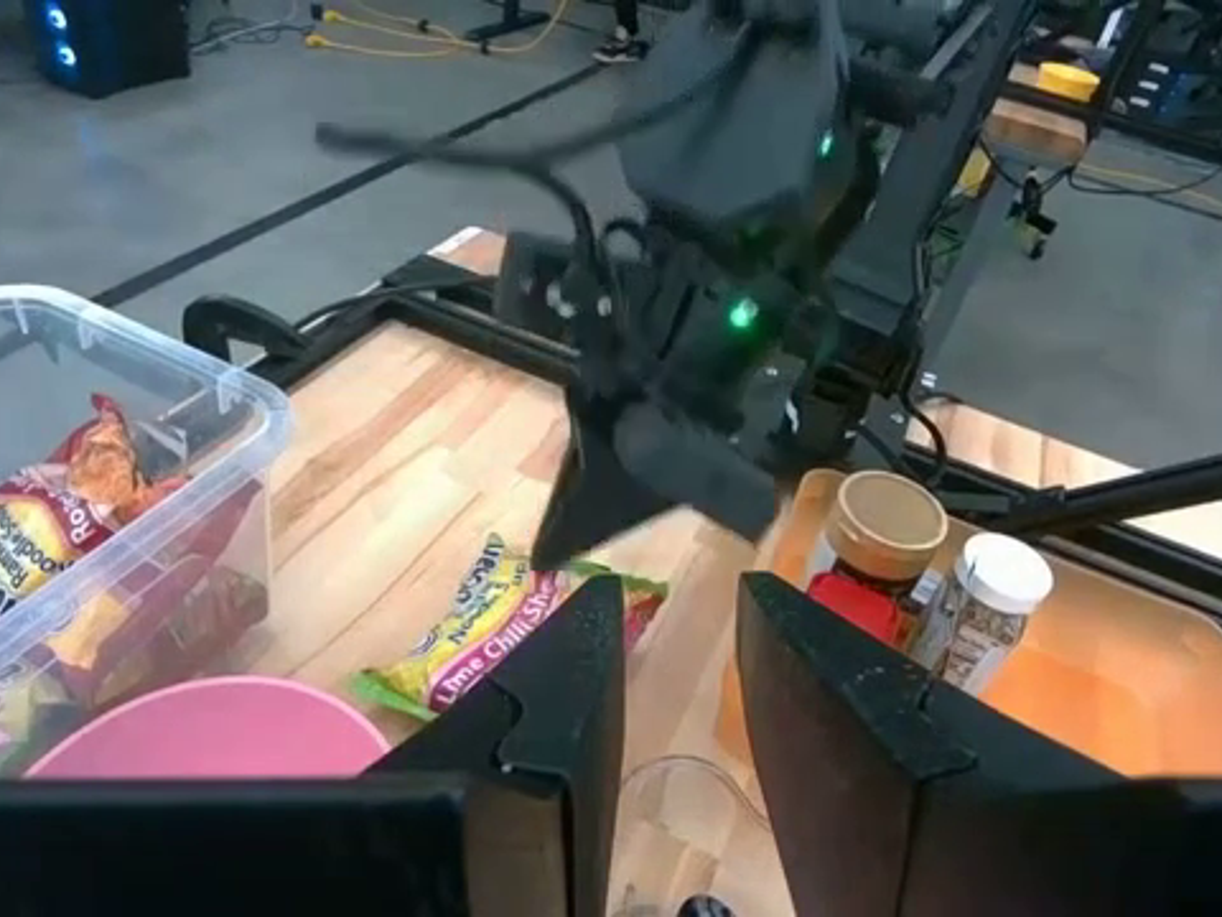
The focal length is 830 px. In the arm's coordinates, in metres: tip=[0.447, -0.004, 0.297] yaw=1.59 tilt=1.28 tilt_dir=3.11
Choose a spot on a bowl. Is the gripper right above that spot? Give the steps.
Bowl: at (217, 742)
Where the gripper would land: below the picture
Error right in the picture ≈ -0.142 m
Error up in the picture ≈ 0.135 m
Picture right, in the arm's axes = (cos(yaw), sin(yaw)) = (cos(1.59), sin(1.59)) = (-0.019, 1.000)
Picture up, in the arm's axes = (-sin(yaw), cos(yaw)) = (-1.000, -0.019)
Move = error right · picture right + error up · picture up = -0.142 · (-0.019, 1.000) + 0.135 · (-1.000, -0.019) = (-0.132, -0.145) m
New position = tip + move = (0.447, -0.004) + (-0.132, -0.145) = (0.315, -0.149) m
Distance to move = √((-0.132)² + (-0.145)²) = 0.196 m
Lined up (within 0.02 m)? 0.196 ≥ 0.02, so no
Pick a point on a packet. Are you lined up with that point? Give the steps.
Packet: at (497, 625)
Where the gripper would land: below the picture
Error right in the picture ≈ -0.033 m
Error up in the picture ≈ 0.231 m
Picture right, in the arm's axes = (cos(yaw), sin(yaw)) = (cos(1.59), sin(1.59)) = (-0.019, 1.000)
Picture up, in the arm's axes = (-sin(yaw), cos(yaw)) = (-1.000, -0.019)
Move = error right · picture right + error up · picture up = -0.033 · (-0.019, 1.000) + 0.231 · (-1.000, -0.019) = (-0.230, -0.037) m
New position = tip + move = (0.447, -0.004) + (-0.230, -0.037) = (0.217, -0.041) m
Distance to move = √((-0.230)² + (-0.037)²) = 0.233 m
Lined up (within 0.02 m)? 0.233 ≥ 0.02, so no
